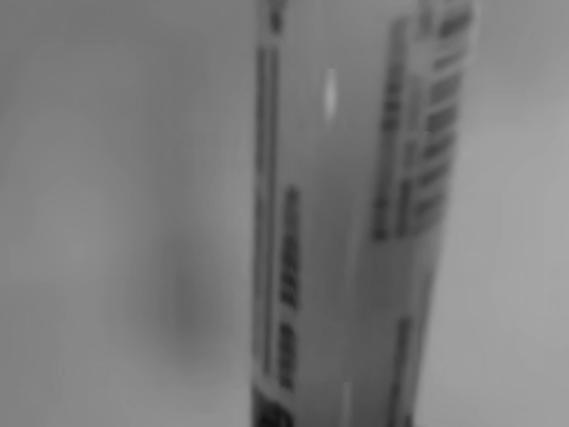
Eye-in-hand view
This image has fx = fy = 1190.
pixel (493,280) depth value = 213 mm
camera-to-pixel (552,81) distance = 198 mm
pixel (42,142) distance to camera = 225 mm
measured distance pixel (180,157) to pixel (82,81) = 22 mm
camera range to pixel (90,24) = 214 mm
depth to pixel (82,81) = 218 mm
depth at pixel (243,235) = 222 mm
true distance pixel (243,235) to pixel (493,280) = 47 mm
